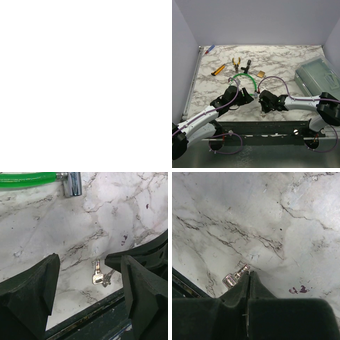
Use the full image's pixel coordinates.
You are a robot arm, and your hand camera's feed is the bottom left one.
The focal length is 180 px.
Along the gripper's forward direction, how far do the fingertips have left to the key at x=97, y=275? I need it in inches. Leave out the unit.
2.0

